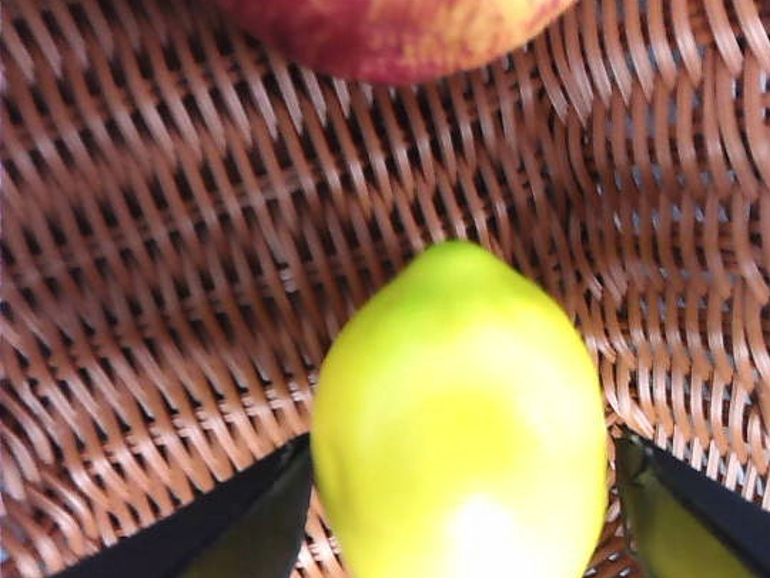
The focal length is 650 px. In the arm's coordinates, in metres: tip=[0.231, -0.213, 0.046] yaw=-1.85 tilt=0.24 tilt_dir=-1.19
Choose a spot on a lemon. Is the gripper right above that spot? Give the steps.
Lemon: pixel (459, 451)
Going straight down, the gripper lands at: (466, 453)
Error right in the picture ≈ -0.006 m
Error up in the picture ≈ 0.012 m
Picture right, in the arm's axes = (cos(yaw), sin(yaw)) = (cos(-1.85), sin(-1.85)) = (-0.276, -0.961)
Picture up, in the arm's axes = (-sin(yaw), cos(yaw)) = (0.961, -0.276)
Move = error right × picture right + error up × picture up = -0.006 × (-0.276, -0.961) + 0.012 × (0.961, -0.276) = (0.013, 0.002) m
New position = tip + move = (0.231, -0.213) + (0.013, 0.002) = (0.244, -0.211) m
Length of the move = √(0.013² + 0.002²) = 0.013 m
Lined up (within 0.02 m)? 0.013 < 0.02, so yes
